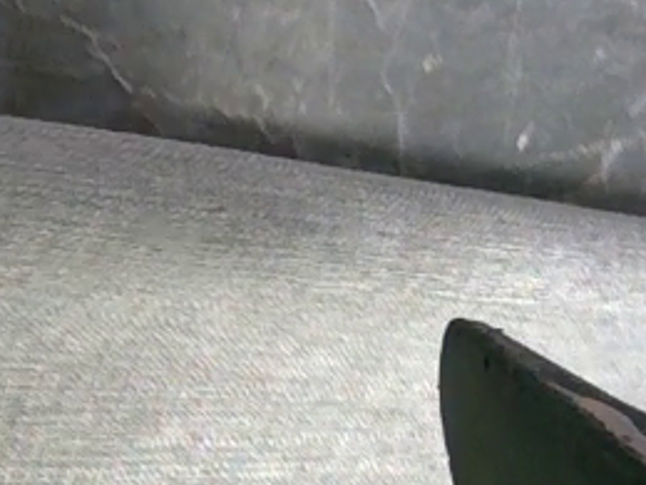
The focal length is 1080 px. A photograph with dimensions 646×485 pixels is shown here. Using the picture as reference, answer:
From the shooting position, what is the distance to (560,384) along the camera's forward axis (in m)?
0.123

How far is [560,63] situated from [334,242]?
0.054m

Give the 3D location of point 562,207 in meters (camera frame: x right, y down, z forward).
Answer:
(0.045, -0.007, 0.218)

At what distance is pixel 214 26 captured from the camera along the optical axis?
6.17 inches

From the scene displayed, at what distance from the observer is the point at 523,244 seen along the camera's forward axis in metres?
0.210

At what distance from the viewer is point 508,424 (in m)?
0.127

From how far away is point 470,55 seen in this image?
0.188 m

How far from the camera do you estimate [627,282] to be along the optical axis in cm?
23.3

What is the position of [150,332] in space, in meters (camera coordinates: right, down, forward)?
(-0.028, 0.014, 0.172)

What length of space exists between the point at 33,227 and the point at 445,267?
0.082m

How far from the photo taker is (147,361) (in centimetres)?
17.5

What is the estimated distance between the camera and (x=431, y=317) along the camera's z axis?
0.672 feet

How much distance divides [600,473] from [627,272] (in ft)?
0.439

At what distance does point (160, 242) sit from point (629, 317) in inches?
4.61

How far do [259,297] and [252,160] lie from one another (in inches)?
0.98

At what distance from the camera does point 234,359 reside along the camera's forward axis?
0.185 metres

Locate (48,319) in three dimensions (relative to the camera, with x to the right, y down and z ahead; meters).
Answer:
(-0.042, 0.012, 0.159)

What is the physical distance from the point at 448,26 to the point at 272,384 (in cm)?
6.8
